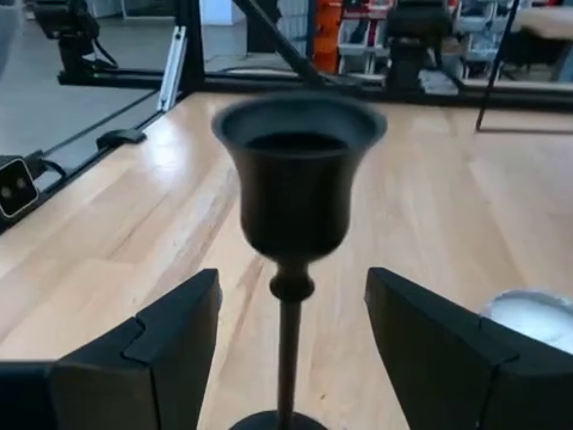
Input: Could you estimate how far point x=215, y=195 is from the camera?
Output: 38.1 cm
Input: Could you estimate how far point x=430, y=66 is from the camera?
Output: 63.2 cm
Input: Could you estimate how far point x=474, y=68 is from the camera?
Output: 204.0 cm
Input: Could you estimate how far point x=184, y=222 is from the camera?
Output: 33.9 cm
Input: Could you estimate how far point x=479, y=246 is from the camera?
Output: 32.4 cm
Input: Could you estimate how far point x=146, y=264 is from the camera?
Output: 29.1 cm
